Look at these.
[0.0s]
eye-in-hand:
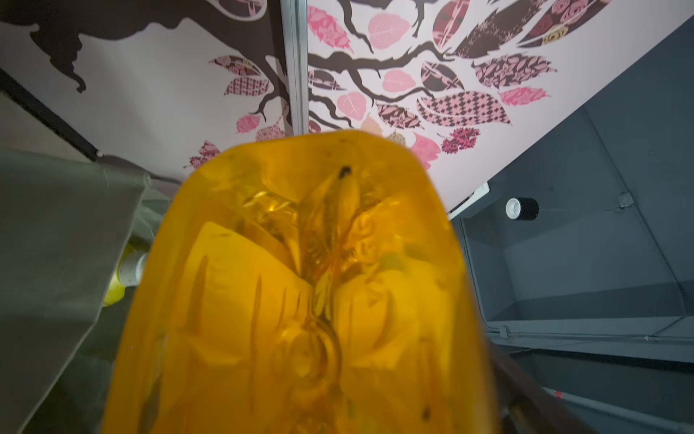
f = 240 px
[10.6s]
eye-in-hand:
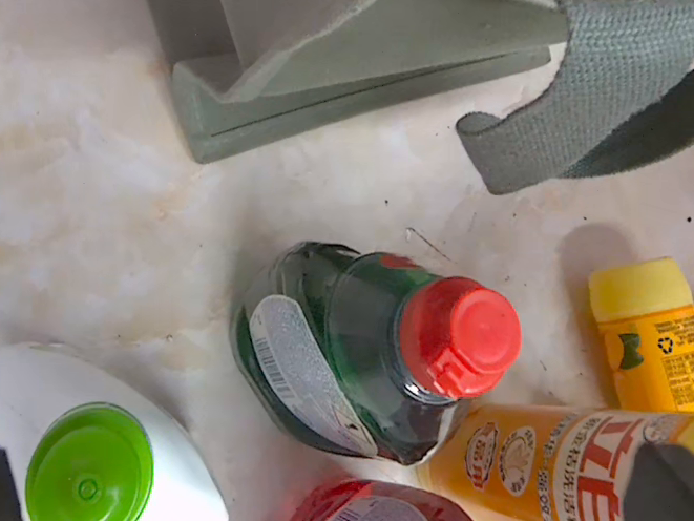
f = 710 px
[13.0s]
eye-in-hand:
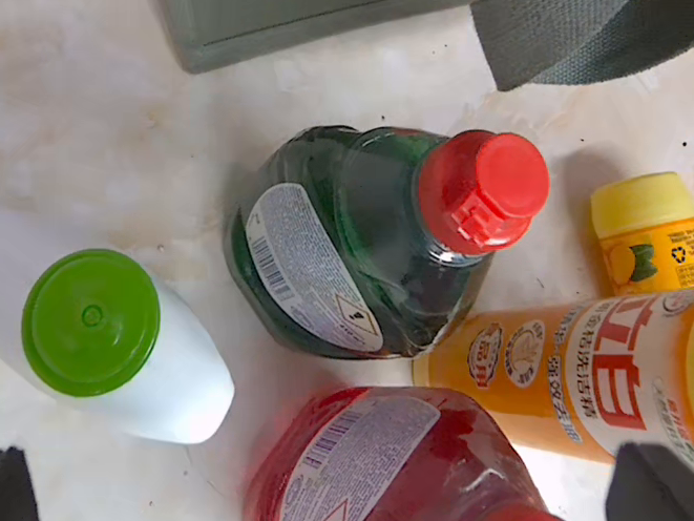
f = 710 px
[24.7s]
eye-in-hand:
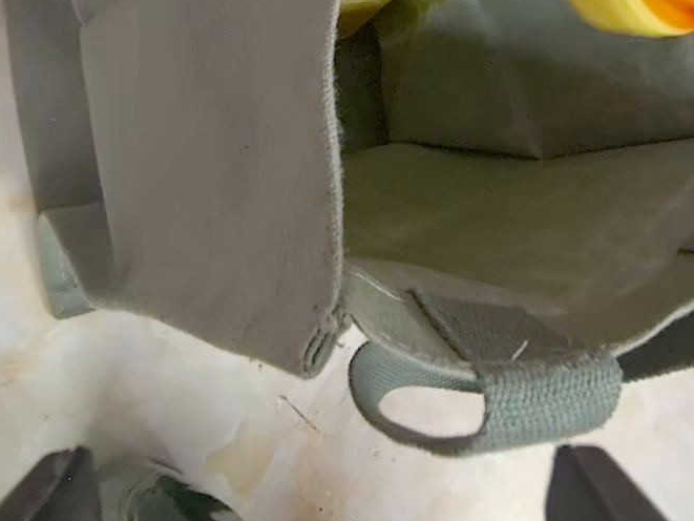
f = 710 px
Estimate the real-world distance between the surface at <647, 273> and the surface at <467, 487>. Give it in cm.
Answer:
approximately 26.1 cm
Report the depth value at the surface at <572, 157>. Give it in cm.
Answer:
approximately 33.6 cm
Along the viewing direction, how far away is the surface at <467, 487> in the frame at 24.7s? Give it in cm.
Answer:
approximately 46.0 cm
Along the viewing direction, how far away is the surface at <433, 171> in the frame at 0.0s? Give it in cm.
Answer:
approximately 65.3 cm
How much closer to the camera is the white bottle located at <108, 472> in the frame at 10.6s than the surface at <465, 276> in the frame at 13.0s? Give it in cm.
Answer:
4.0 cm
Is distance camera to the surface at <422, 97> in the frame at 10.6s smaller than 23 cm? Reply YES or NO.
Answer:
NO
